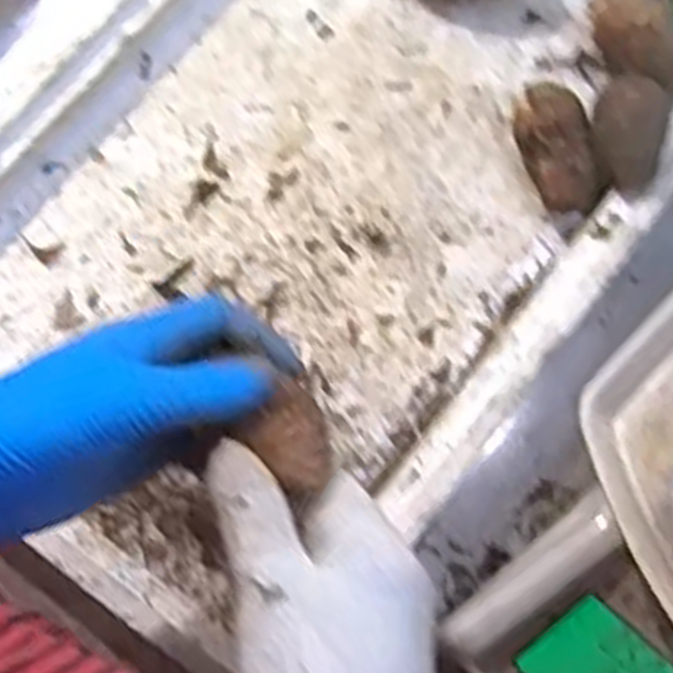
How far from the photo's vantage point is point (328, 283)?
22.92 inches

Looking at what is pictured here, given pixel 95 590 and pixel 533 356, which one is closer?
pixel 95 590

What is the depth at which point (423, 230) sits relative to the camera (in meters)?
0.60

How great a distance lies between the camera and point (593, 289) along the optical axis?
1.871ft

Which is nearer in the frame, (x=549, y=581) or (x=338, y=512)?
(x=338, y=512)

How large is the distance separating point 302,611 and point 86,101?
1.098 ft

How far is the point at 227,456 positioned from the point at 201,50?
0.31 metres

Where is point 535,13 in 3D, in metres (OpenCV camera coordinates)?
(0.111, -0.182, 0.652)

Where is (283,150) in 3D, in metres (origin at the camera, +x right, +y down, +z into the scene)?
(-0.030, -0.100, 0.603)

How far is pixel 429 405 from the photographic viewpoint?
565 millimetres

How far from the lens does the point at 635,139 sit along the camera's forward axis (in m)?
0.58

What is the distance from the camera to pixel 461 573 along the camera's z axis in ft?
1.84

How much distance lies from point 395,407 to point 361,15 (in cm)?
23.0

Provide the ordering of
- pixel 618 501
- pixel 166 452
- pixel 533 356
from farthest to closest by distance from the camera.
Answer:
pixel 533 356 → pixel 618 501 → pixel 166 452

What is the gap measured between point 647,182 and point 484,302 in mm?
100

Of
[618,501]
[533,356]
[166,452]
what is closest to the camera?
[166,452]

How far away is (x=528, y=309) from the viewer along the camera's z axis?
576 millimetres

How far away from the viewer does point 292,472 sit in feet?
1.26

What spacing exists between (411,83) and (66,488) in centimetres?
34.4

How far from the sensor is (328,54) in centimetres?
62.7

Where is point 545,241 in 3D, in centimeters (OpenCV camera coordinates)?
(11.1, -5.0, 60.7)

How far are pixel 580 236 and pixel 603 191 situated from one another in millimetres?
27
